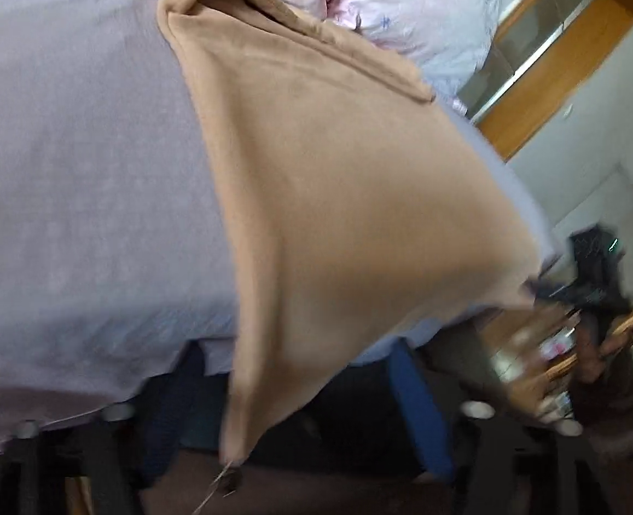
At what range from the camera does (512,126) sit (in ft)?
5.501

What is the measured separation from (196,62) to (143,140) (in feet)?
0.199

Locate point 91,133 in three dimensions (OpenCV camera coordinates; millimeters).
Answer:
(-75, -43, 89)

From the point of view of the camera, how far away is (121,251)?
7.6 centimetres

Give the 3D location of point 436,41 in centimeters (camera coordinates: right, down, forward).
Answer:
(24.4, -42.8, 53.7)

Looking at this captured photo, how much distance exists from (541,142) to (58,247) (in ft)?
7.526

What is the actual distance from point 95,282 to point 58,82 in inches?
3.99

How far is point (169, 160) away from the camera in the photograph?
0.330 feet

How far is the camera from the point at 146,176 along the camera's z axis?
93 millimetres

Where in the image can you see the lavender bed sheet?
(28, 167)

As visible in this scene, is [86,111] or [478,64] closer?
[86,111]

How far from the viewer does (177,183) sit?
3.82 inches

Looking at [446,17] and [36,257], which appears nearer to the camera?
[36,257]

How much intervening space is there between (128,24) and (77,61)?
0.212 feet

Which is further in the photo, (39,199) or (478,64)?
(478,64)

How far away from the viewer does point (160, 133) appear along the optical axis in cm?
10.5

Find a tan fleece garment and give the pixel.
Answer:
[334,178]

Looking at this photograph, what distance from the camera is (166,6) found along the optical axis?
6.22 inches

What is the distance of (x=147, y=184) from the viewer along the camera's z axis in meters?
0.091
